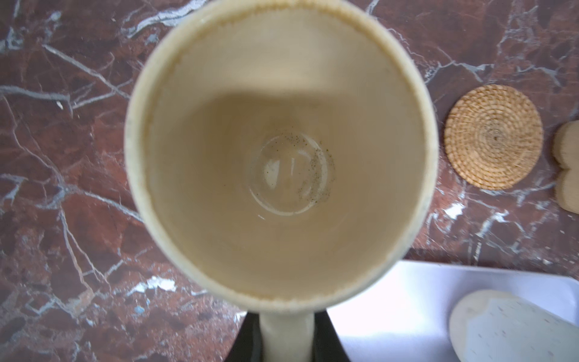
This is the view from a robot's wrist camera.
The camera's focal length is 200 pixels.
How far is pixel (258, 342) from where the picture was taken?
Maybe 0.061 m.
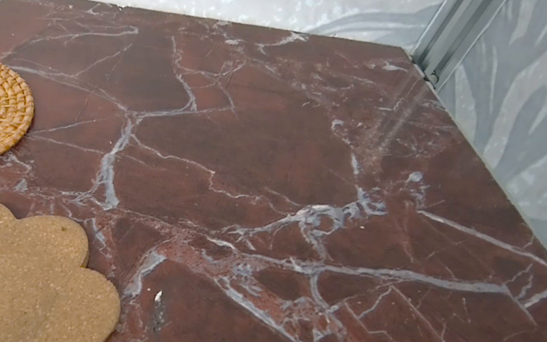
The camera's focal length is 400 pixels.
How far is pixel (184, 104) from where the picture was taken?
Maybe 0.291 m.
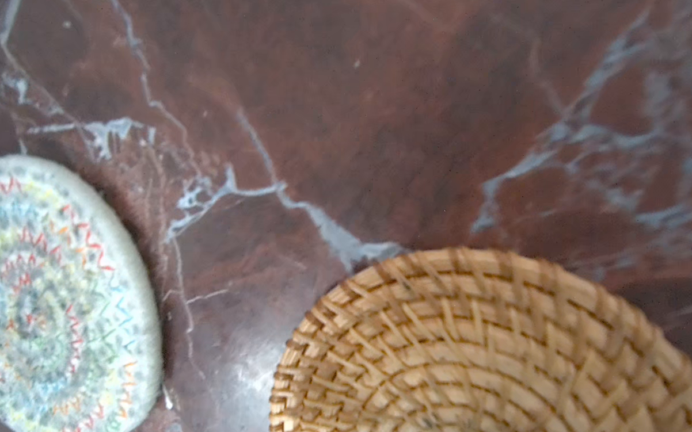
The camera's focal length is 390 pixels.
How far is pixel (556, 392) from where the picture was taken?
Maybe 0.082 m.
